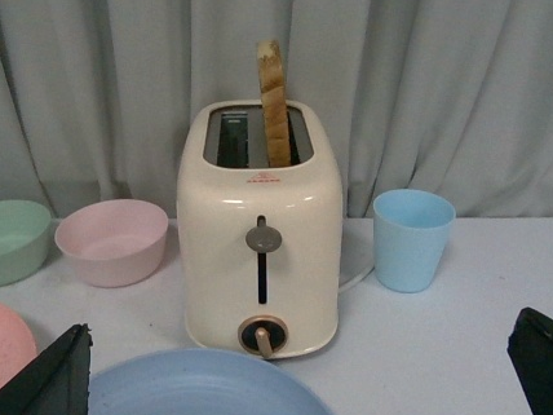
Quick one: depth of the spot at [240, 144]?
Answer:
It's about 0.475 meters away.
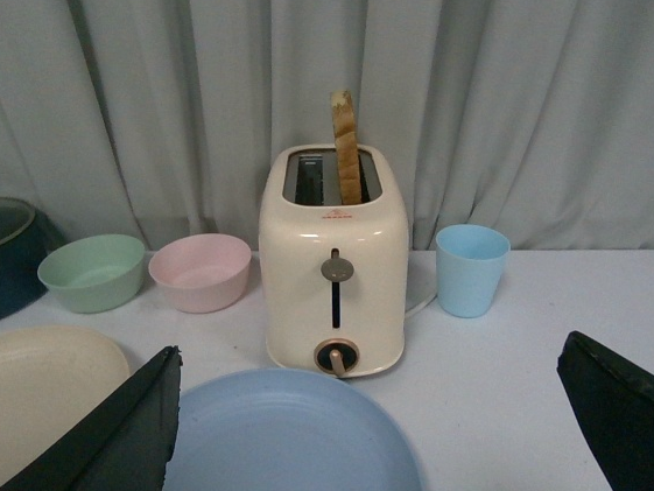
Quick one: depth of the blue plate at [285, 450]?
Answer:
It's about 0.365 meters away.
